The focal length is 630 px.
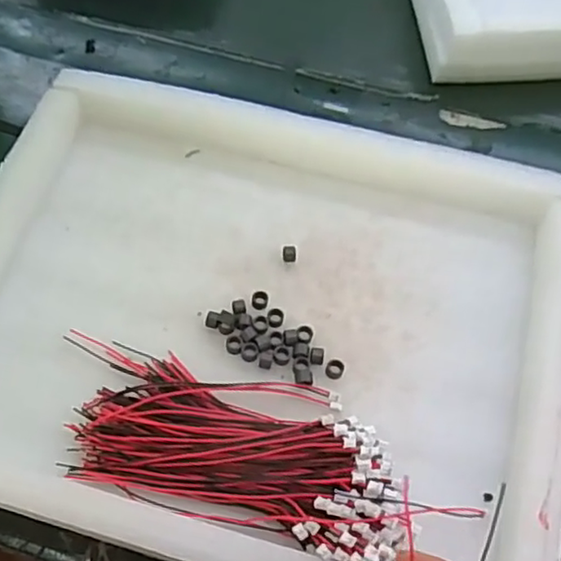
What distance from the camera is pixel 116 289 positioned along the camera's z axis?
0.389 metres

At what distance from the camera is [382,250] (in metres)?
0.418

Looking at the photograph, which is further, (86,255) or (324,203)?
(324,203)

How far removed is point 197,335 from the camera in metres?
0.373

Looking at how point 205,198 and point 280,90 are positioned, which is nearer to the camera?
point 205,198

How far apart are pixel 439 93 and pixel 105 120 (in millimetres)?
252

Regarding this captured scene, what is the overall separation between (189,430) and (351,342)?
0.115 m

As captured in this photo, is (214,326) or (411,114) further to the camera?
(411,114)

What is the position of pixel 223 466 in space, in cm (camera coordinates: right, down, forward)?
(-3.0, 9.7, 31.5)

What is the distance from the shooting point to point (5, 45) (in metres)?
0.512

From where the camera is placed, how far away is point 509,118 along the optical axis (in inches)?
20.16

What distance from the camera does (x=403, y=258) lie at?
416 millimetres

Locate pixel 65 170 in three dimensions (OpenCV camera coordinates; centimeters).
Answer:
(-14.3, -7.0, 41.6)

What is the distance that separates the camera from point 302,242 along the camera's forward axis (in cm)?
41.7

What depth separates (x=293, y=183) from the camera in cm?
44.7

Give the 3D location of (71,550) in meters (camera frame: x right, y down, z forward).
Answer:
(-0.115, 0.148, 0.317)

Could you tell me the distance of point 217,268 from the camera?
0.400m

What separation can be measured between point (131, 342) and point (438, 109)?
0.974 feet

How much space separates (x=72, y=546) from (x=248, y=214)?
0.765ft

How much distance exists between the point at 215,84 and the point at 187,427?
0.954 feet

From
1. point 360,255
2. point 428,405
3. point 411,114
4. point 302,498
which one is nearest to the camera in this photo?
point 302,498

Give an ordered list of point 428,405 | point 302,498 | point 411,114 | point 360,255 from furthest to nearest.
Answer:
point 411,114, point 360,255, point 428,405, point 302,498

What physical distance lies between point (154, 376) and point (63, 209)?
0.436 ft
